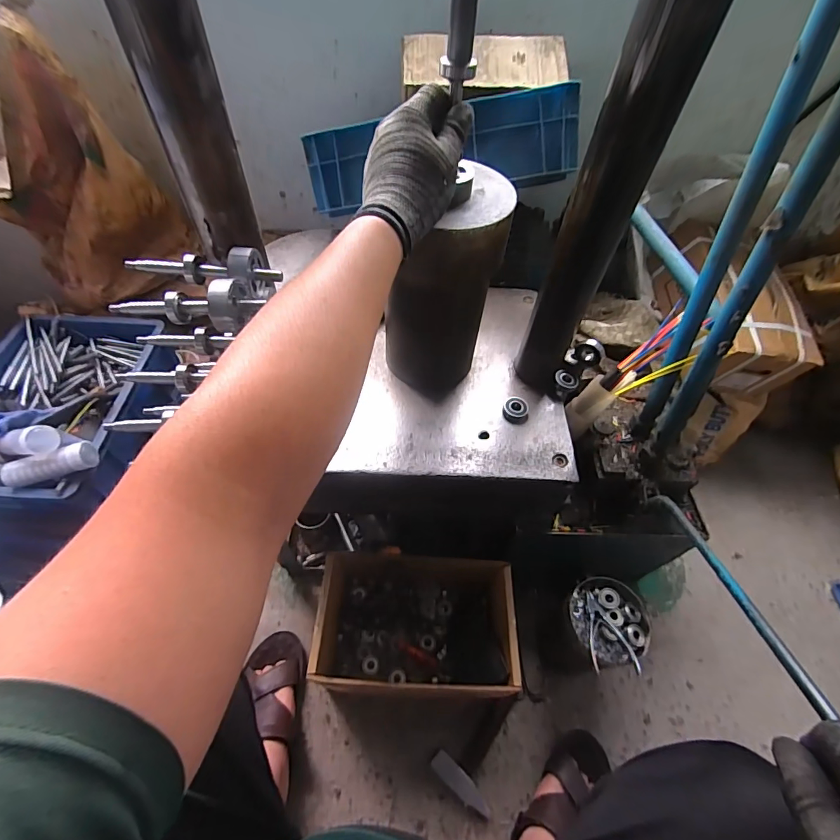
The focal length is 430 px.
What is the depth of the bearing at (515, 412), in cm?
59.3
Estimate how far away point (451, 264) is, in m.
0.484
